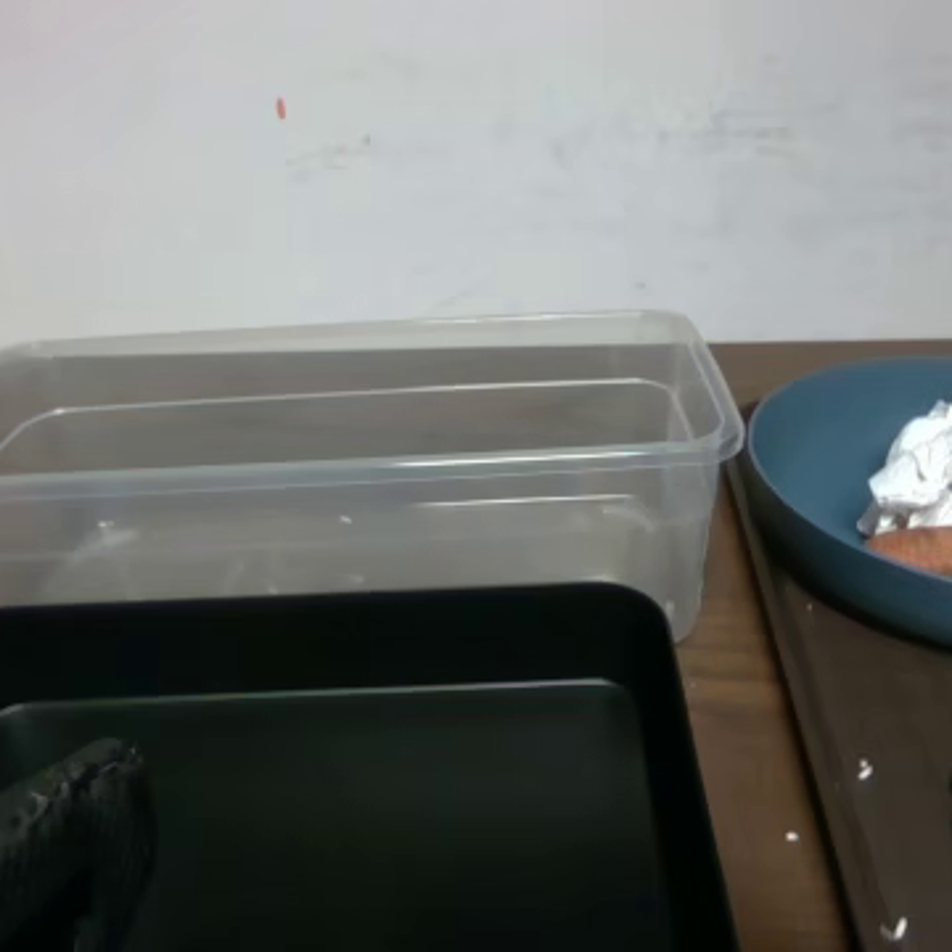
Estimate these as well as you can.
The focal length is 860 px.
I need to center on the brown tray at [895, 699]. Shift left or right?
right

Give the along-axis distance from the fingertip plane to the brown tray at [895, 699]. Measure in centimeters. Roughly is fine. Digits only.
18

Exercise: find the lateral displacement from the fingertips to the bowl at [831, 421]. Measure in centimeters. Roughly is fine.
right: 15

Camera-to-bowl at [831, 421] range in centimeters? Roughly is fine. Digits only.
45

